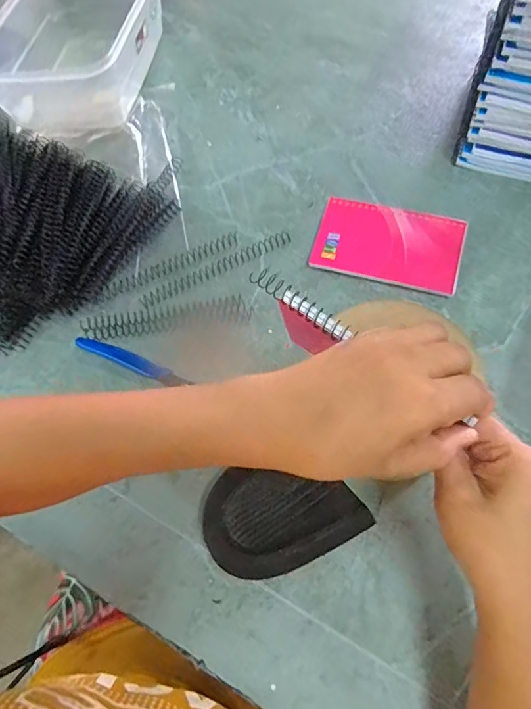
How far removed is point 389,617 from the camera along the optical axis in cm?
32.5

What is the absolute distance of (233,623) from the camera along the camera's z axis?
0.33 m

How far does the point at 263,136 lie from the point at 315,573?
17.38 inches

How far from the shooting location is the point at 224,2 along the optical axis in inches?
24.59

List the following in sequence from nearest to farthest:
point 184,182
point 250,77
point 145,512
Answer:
point 145,512
point 184,182
point 250,77

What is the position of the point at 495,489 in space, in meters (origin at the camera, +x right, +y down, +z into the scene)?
(0.119, 0.070, 0.242)

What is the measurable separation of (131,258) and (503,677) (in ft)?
1.38

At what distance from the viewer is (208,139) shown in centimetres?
52.4

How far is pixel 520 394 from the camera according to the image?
37.8 centimetres

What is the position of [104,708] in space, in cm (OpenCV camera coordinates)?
(-8.7, 19.2, 25.2)

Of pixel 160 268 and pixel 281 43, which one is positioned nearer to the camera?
pixel 160 268

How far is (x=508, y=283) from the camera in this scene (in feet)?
1.37

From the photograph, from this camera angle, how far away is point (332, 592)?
33.5 cm

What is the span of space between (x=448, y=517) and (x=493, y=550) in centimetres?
2.6

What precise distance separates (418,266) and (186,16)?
48.2cm

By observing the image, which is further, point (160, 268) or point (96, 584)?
point (160, 268)

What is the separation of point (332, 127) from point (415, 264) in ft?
0.67

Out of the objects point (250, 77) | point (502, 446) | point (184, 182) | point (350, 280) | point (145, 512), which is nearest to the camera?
point (502, 446)

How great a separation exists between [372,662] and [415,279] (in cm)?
30.0

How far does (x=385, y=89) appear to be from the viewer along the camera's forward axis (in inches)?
20.91

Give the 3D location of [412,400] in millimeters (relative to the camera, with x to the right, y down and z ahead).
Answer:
(63, 20, 201)

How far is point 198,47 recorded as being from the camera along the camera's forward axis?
586mm

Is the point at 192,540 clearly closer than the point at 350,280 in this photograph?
Yes
